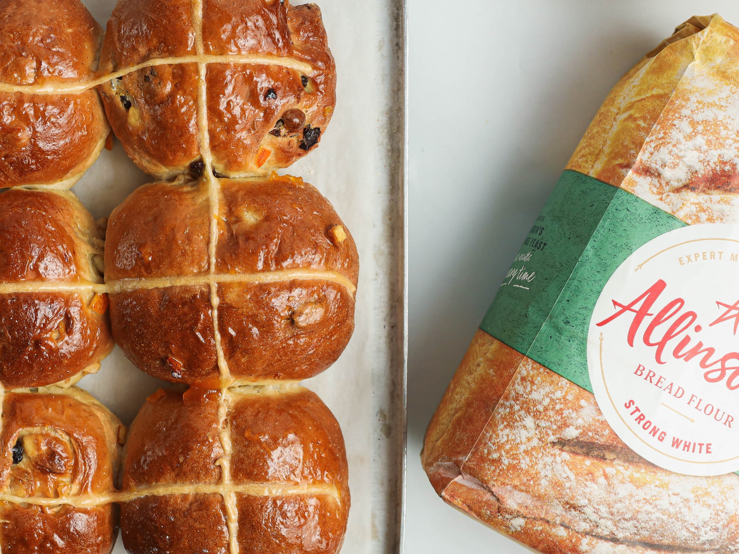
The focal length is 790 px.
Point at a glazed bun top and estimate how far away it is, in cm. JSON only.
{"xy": [242, 232], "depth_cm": 27.0}
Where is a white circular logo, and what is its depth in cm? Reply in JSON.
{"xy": [707, 349], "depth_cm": 27.1}
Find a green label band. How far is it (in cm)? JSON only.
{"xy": [577, 284], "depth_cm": 27.8}
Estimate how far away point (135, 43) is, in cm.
27.5
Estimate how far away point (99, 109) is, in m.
0.288
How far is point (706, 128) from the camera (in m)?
0.272
